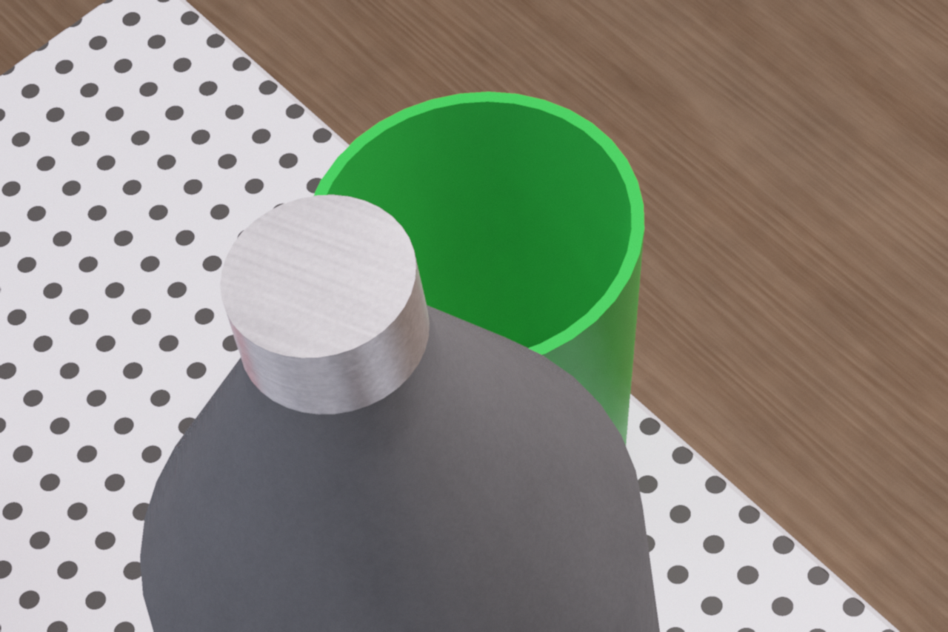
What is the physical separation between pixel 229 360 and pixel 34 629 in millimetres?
94

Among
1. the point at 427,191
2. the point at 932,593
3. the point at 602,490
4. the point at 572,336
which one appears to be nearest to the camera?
the point at 602,490

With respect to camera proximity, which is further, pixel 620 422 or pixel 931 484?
pixel 931 484

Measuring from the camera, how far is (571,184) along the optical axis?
74.0 centimetres

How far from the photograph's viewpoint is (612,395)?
0.733 meters

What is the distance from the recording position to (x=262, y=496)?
0.473 meters

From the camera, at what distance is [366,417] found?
1.500ft

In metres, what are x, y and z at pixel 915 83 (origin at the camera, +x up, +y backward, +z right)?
(0.154, -1.978, 0.293)

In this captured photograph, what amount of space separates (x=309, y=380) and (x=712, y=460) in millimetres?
1399

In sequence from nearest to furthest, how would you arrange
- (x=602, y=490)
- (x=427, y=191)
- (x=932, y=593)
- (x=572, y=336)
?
(x=602, y=490), (x=572, y=336), (x=427, y=191), (x=932, y=593)

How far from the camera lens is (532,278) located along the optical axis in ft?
2.550

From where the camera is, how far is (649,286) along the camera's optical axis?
6.272 feet

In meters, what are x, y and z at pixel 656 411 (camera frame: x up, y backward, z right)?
(-0.059, -1.858, 0.114)

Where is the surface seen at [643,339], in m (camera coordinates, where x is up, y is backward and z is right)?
(-0.015, -1.889, 0.107)

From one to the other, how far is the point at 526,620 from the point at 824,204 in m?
1.467

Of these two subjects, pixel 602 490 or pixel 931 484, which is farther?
pixel 931 484

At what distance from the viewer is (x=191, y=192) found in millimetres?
857

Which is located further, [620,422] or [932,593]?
[932,593]

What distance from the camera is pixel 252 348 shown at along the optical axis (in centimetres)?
44.7

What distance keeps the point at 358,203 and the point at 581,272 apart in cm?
31.0

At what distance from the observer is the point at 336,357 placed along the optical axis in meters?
0.443

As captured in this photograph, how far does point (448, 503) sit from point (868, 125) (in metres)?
1.522

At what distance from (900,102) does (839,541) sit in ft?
1.102
